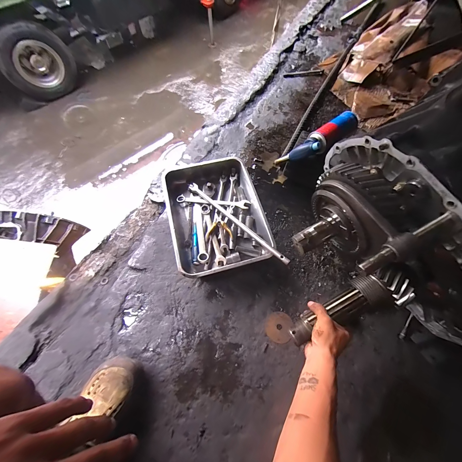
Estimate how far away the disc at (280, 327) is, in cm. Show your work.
Edge pixels: (278, 311), (278, 344)
True size parallel to the image plane: about 9.1 cm
Apparent size = 344 - 311 = 33 px
Focal length: about 220 px
Depth = focal length * true size / apparent size = 220 * 9.1 / 33 = 60.7 cm
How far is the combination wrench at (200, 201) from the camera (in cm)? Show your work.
Edge pixels: (176, 199), (250, 204)
True size parallel to the image plane: about 26.0 cm
Apparent size = sqrt((250 - 176)^2 + (204 - 199)^2) = 74 px
Depth = focal length * true size / apparent size = 220 * 26.0 / 74 = 77.3 cm
